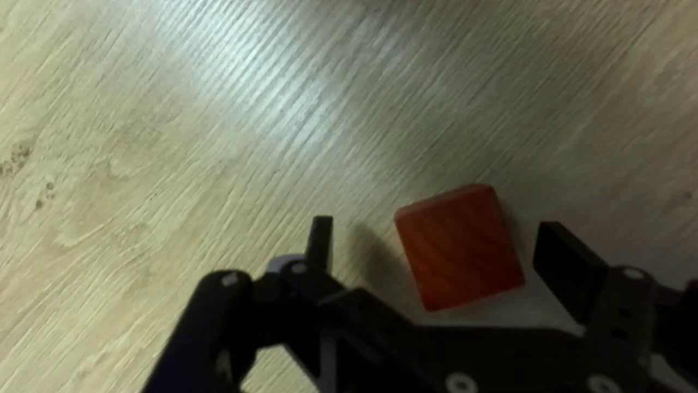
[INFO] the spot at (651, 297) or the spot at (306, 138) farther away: the spot at (306, 138)
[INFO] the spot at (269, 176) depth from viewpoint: 20.3 cm
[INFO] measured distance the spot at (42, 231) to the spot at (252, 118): 13.7 cm
